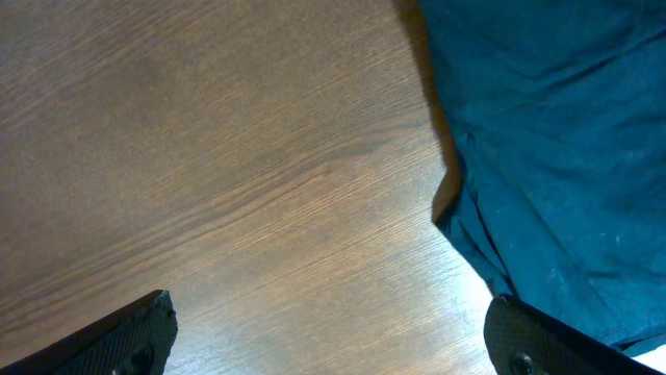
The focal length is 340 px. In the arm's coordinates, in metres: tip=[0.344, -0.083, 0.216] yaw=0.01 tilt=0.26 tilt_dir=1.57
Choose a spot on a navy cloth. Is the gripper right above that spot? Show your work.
Navy cloth: pixel (548, 67)
Going straight down, the gripper lands at: (330, 182)
Offset right in the image ≈ 0.172 m
Offset up in the image ≈ 0.100 m
Image right, in the arm's axes = (cos(yaw), sin(yaw)) = (cos(0.01), sin(0.01)) = (1.000, 0.010)
Image up, in the arm's axes = (-sin(yaw), cos(yaw)) = (-0.010, 1.000)
Move = offset right × image right + offset up × image up = 0.172 × (1.000, 0.010) + 0.100 × (-0.010, 1.000) = (0.171, 0.102) m
Target = tip + move = (0.344, -0.083) + (0.171, 0.102) = (0.515, 0.019) m
Length of the move = √(0.171² + 0.102²) = 0.199 m
Lined up (within 0.02 m)? 0.199 ≥ 0.02, so no
